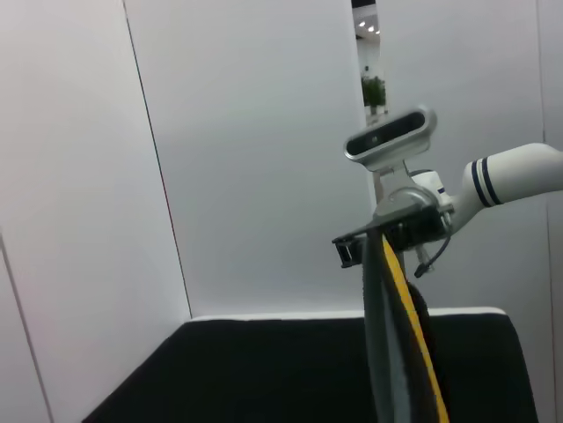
The estimated depth of the spot at pixel 281,189 from the camera is 92.5 centimeters.
In this image, the depth of the spot at pixel 290,85 is roughly 88.2 centimeters.
The actual distance between the spot at pixel 437,294 and the spot at pixel 515,263 is close to 13.7 centimeters.
